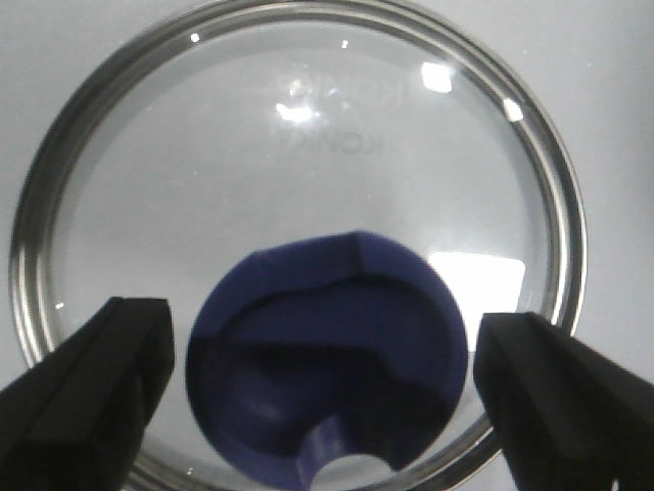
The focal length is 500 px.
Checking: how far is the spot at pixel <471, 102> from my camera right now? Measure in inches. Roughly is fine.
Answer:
6
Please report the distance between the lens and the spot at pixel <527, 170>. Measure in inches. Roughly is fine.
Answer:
6
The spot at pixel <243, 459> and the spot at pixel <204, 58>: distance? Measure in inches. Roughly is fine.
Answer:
4
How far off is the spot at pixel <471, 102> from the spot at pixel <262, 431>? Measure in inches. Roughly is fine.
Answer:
4
